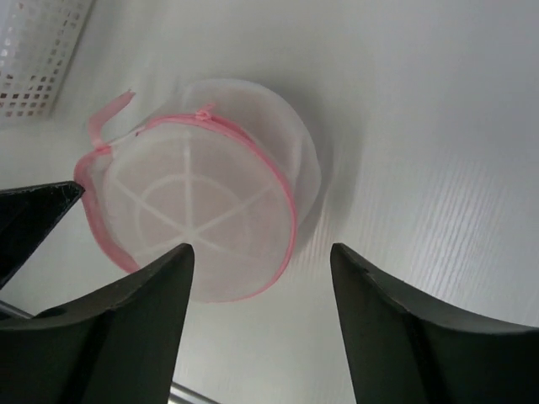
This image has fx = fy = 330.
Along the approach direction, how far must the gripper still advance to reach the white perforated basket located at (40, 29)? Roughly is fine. 25 cm
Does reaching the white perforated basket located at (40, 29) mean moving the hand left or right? Left
